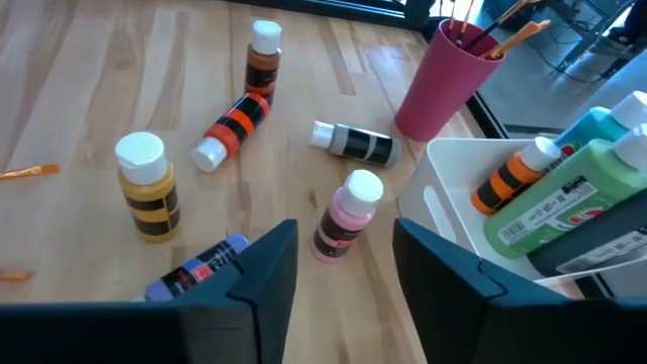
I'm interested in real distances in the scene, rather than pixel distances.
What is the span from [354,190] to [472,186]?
220mm

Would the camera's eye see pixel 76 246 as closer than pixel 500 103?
Yes

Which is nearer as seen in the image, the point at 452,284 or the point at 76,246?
the point at 452,284

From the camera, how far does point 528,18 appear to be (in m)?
2.934

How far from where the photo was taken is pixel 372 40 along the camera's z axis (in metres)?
0.554

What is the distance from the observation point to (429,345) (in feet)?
0.279

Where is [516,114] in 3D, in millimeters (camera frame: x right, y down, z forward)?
(1309, -432, 2197)

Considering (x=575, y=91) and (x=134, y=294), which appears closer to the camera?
(x=134, y=294)

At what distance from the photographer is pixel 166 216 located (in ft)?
0.795

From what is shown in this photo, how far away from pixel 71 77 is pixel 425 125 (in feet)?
1.309

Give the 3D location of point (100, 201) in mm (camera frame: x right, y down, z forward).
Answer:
(-185, 19, 274)

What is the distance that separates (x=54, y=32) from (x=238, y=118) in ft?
0.844

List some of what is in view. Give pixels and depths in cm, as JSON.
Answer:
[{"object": "upright pink bottle", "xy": [344, 218], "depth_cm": 23.8}]

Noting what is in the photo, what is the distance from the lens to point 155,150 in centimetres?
20.1

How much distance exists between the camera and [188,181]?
0.306 meters

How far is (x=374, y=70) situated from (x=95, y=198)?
396 mm

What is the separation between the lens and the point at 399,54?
549 millimetres

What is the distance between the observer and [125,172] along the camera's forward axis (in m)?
0.202
